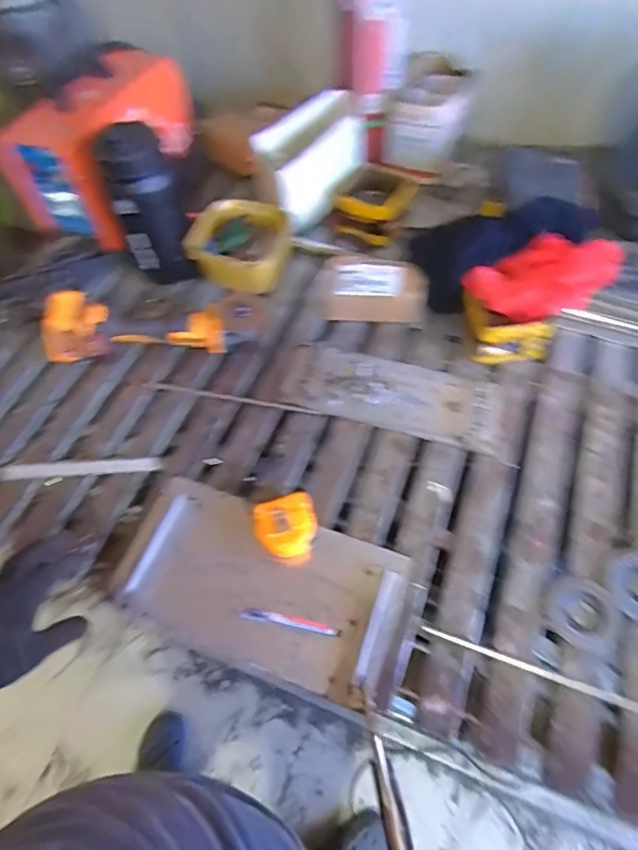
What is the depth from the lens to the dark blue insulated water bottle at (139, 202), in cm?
90.5
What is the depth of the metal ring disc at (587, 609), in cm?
64.5
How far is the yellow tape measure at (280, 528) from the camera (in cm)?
70.8
